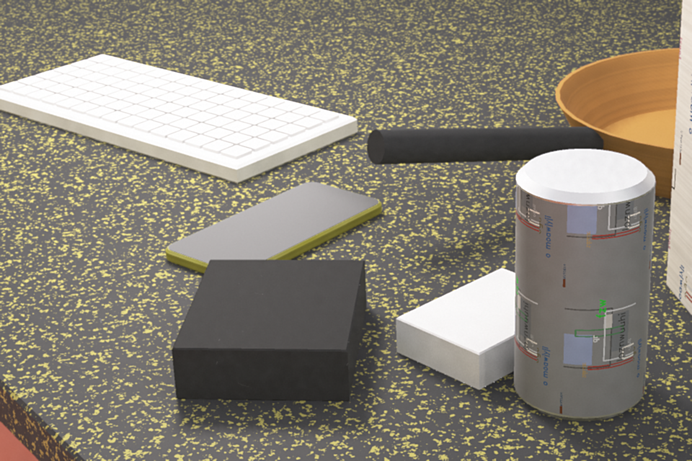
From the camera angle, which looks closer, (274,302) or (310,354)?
(310,354)

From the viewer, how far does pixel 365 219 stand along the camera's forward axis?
94.7 cm

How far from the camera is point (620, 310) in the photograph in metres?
0.685

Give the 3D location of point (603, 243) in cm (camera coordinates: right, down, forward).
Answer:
(12.0, 0.6, 66.8)

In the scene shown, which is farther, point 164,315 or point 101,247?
point 101,247

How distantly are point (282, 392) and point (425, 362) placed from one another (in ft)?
0.268

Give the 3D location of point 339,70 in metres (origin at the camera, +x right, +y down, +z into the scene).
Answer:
(-0.006, -0.141, 1.263)

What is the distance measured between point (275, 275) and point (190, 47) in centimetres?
58.4

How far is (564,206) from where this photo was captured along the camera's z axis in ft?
2.177

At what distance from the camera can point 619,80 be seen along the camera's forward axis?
111.1 centimetres

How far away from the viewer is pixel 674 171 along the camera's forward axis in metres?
0.815

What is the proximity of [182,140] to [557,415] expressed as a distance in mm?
446

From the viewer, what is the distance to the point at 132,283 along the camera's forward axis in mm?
877

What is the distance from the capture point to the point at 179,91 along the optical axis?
1169 mm

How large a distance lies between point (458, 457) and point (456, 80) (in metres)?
0.589

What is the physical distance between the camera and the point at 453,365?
751mm

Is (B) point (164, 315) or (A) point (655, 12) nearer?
(B) point (164, 315)
